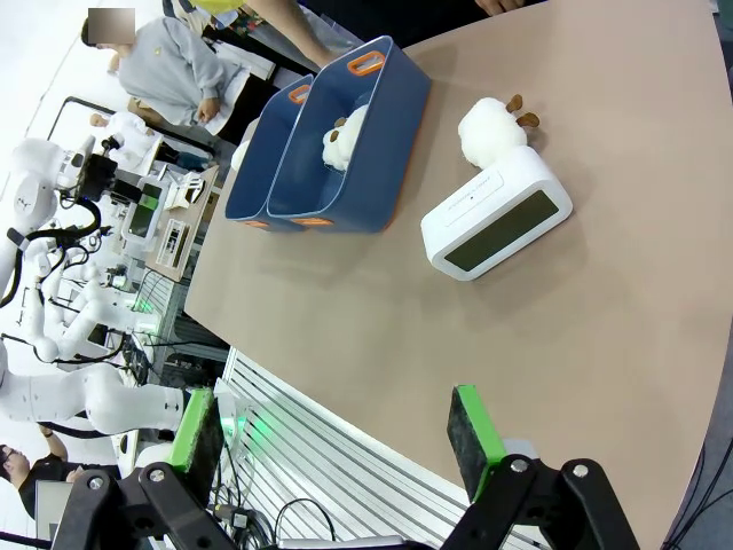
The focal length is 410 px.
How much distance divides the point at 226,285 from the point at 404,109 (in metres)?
0.596

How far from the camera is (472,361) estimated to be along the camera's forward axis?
1.298ft

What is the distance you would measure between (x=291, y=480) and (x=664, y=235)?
79.9 cm

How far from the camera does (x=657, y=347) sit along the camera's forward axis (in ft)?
0.872

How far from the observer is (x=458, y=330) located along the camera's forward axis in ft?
1.375

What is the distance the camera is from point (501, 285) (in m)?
0.395

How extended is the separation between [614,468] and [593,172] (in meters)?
0.264

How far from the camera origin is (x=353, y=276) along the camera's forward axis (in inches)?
22.54

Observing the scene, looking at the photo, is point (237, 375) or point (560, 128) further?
point (237, 375)

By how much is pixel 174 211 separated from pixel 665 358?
2.541 meters

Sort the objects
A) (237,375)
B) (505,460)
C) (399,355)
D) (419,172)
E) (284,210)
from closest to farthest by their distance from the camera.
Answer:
(505,460)
(399,355)
(419,172)
(284,210)
(237,375)

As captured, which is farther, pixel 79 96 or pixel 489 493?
pixel 79 96

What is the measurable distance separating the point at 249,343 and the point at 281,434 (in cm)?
25.5

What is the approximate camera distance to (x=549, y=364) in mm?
334

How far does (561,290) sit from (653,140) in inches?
6.67

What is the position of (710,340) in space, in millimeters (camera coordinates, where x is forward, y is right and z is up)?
(233, 258, -44)

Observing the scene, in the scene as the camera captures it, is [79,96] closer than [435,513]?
No

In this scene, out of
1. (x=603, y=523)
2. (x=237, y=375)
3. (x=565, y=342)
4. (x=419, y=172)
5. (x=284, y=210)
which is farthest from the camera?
(x=237, y=375)

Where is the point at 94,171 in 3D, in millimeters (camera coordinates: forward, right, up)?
(671, -536, 219)

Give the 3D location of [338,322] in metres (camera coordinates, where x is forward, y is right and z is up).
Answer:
(0.570, -0.040, -0.055)

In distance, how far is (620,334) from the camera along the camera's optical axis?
11.56 inches

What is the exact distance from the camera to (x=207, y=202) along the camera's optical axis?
77.72 inches

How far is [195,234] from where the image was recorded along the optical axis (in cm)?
194.4
